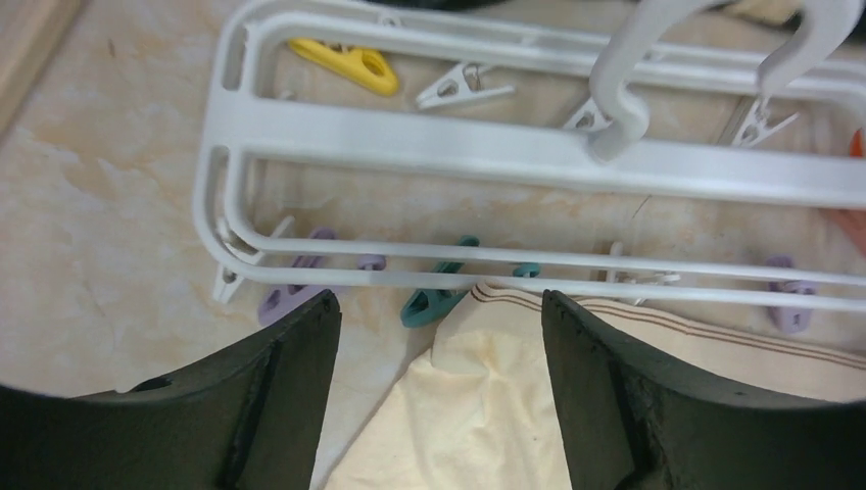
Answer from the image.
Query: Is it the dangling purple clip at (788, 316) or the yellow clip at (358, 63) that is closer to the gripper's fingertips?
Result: The yellow clip
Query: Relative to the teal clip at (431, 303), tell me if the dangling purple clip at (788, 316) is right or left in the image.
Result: Right
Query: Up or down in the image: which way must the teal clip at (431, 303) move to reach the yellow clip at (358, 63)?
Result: Up
